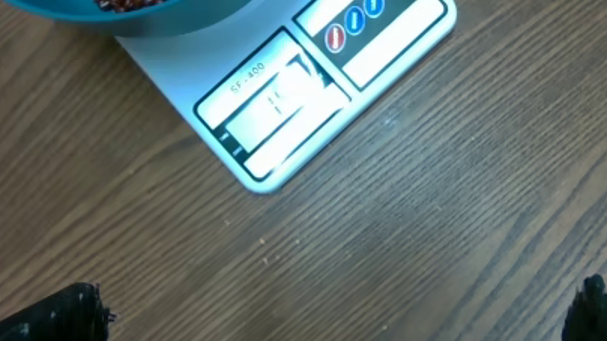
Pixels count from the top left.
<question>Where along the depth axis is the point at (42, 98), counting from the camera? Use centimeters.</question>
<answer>Its depth is about 30.9 cm.</answer>
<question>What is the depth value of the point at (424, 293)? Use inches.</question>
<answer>10.1 in.</answer>
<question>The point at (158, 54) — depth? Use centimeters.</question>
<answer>It's roughly 27.4 cm from the lens.</answer>
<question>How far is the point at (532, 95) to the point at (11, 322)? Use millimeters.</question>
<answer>approx 256 mm</answer>
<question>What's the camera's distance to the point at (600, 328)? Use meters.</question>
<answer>Estimated at 0.082 m.</answer>
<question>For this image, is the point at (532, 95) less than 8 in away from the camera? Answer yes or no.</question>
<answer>No.</answer>
